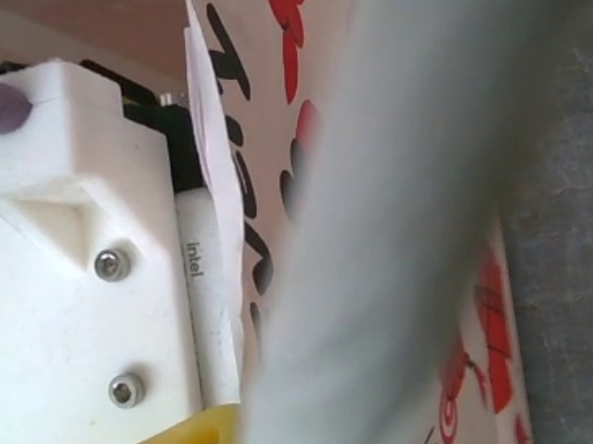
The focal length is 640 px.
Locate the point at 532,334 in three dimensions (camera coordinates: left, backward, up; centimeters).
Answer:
(-11.7, -32.3, -5.6)

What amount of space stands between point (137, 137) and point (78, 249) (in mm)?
22

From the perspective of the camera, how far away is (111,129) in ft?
0.348

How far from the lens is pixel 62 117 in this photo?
0.329 feet

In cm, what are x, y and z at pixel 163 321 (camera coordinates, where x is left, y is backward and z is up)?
(2.2, -10.4, -1.6)

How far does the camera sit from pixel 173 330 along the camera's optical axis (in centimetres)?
10.4

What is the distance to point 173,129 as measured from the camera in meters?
0.119

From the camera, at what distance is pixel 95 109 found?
10.5 cm

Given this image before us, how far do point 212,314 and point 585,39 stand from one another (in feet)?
0.959

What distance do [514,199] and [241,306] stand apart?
0.271 m

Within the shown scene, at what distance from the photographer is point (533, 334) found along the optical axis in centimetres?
32.3

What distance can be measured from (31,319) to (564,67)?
0.986 feet

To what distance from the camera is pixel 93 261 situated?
0.107m

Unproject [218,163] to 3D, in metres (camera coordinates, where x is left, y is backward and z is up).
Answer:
(0.012, -0.099, 0.009)

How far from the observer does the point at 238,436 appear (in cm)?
8.1

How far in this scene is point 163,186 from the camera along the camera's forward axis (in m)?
0.110

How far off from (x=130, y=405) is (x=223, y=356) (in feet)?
0.057

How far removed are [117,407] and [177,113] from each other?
0.055 meters
